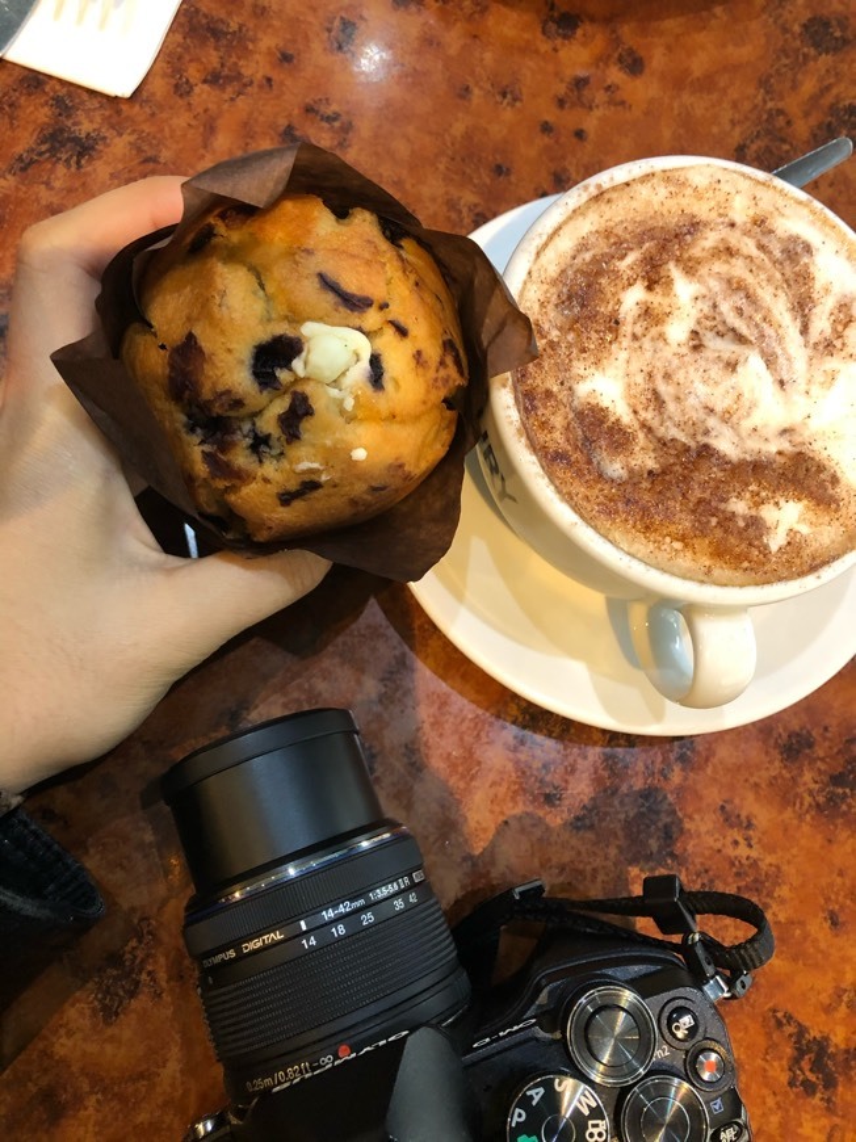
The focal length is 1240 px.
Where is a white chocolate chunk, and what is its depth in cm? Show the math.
Pixel: (332, 355)
Opposite edges: (303, 349), (368, 360)
Apparent span = √((368 − 303)² + (360 − 349)²) = 66 px
Physical span ≈ 1.3 cm
Distance from the camera = focal length × physical span / apparent span = 1240 × 1.3 / 66 = 24.4 cm
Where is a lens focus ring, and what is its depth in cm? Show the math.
Pixel: (331, 985)
Opposite edges: (213, 1032), (449, 937)
Apparent span = √((449 − 213)² + (1032 − 937)²) = 254 px
Physical span ≈ 5.7 cm
Distance from the camera = focal length × physical span / apparent span = 1240 × 5.7 / 254 = 27.8 cm
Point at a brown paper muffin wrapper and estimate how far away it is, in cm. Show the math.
Pixel: (340, 190)
Opposite edges: (104, 285), (474, 423)
Apparent span = √((474 − 104)² + (423 − 285)²) = 395 px
Physical span ≈ 8.4 cm
Distance from the camera = focal length × physical span / apparent span = 1240 × 8.4 / 395 = 26.4 cm
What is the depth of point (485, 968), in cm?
32.4
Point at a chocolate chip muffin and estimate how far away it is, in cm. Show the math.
Pixel: (298, 364)
Opposite edges: (225, 204), (366, 516)
Apparent span = √((366 − 225)² + (516 − 204)²) = 342 px
Physical span ≈ 7.0 cm
Distance from the camera = focal length × physical span / apparent span = 1240 × 7.0 / 342 = 25.4 cm
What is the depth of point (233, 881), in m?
0.277
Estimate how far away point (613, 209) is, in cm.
28.1
